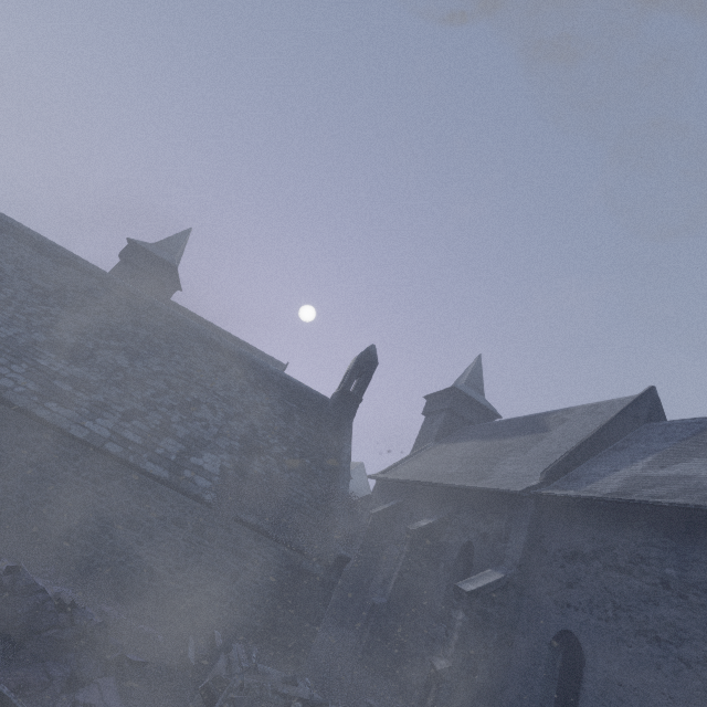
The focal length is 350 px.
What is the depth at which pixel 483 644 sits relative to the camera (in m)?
9.23

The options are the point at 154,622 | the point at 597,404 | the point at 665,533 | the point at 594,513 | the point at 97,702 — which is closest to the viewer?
the point at 97,702

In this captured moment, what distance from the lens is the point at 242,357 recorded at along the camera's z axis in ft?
58.6

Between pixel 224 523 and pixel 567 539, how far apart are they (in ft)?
31.5

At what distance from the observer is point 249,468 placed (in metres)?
12.0

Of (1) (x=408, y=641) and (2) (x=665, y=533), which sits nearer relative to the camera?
(2) (x=665, y=533)

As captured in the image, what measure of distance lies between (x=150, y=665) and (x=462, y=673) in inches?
285

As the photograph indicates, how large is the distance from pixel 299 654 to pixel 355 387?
1227 cm

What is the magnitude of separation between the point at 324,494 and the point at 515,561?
20.7 ft

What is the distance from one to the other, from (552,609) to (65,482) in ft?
43.1

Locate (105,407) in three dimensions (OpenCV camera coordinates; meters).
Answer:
(-7.70, 1.66, 10.98)

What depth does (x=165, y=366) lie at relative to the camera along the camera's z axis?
14023 mm

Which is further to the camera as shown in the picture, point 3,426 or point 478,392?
point 478,392

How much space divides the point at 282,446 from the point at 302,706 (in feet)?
25.3

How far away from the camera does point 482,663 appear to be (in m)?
9.09

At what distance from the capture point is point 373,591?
16.2m

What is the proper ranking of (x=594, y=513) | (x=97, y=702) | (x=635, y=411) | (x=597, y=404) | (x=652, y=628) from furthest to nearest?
(x=597, y=404) > (x=635, y=411) > (x=594, y=513) > (x=652, y=628) > (x=97, y=702)

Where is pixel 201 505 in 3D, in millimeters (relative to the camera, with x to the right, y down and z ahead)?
(-4438, 4438, 10328)

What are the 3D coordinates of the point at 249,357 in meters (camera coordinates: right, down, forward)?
(-5.38, 0.20, 18.23)

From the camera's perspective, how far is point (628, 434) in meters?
12.9

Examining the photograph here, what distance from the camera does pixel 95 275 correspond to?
1703 centimetres

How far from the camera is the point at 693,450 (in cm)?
970

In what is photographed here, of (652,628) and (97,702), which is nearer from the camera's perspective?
(97,702)
